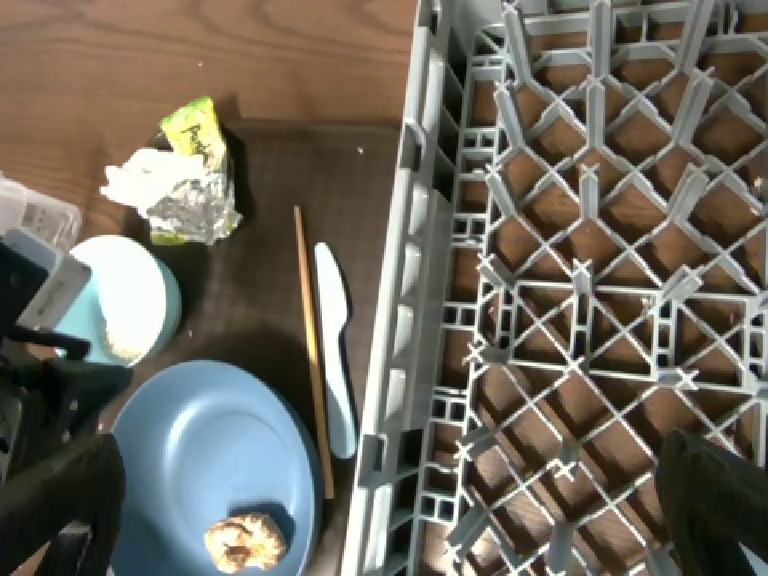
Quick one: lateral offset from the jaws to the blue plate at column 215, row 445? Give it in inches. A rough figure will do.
6 in left.
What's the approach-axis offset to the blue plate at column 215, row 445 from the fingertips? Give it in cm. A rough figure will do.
About 27 cm.
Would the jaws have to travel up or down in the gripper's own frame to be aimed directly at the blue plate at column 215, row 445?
Down.
